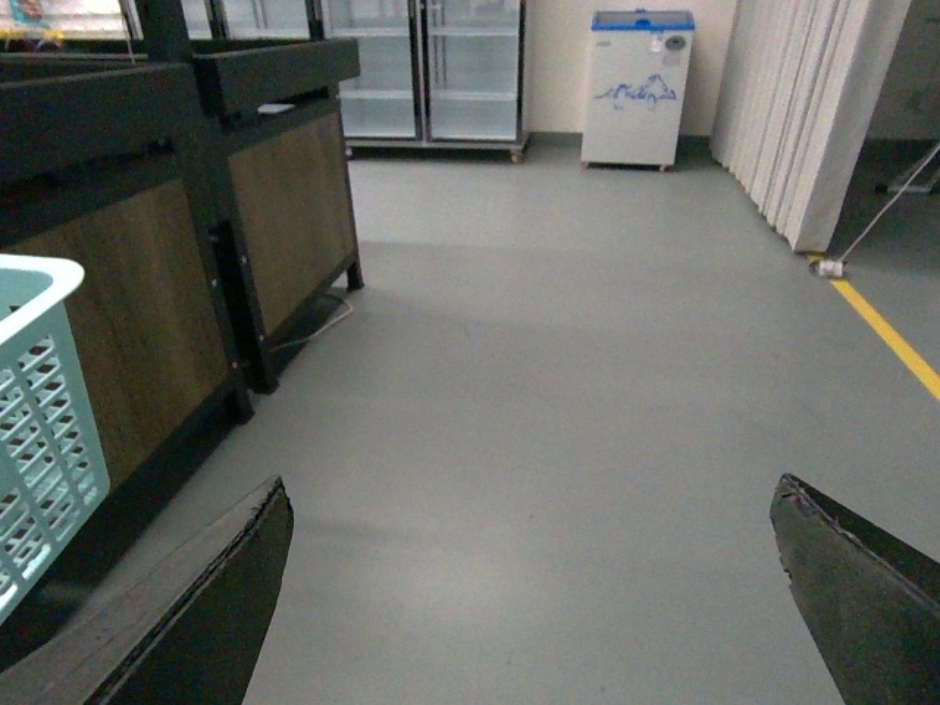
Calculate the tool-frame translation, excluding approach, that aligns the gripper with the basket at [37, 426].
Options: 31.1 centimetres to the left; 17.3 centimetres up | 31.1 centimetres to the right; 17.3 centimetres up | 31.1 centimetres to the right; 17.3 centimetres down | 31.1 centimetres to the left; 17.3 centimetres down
31.1 centimetres to the left; 17.3 centimetres down
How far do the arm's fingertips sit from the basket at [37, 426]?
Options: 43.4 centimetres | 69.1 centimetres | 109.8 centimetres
43.4 centimetres
